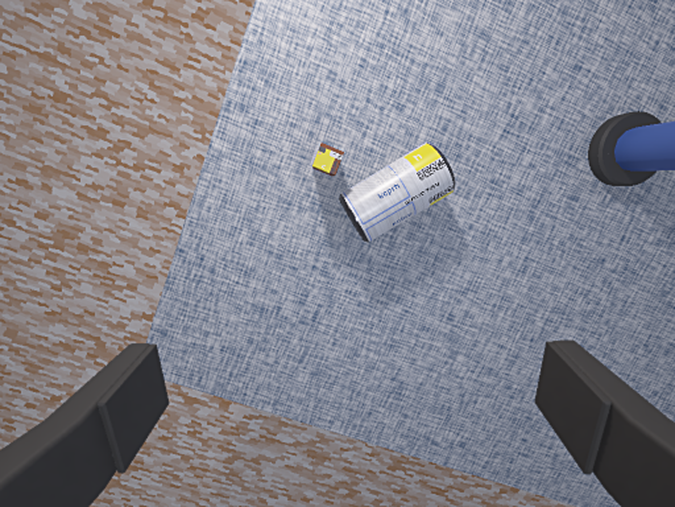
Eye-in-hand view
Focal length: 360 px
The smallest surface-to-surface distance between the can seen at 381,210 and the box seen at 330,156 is 21 mm.
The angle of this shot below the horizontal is 78 degrees.
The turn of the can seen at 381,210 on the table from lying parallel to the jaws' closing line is 29 degrees.
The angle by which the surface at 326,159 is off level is 0 degrees.
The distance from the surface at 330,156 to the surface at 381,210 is 80 mm.
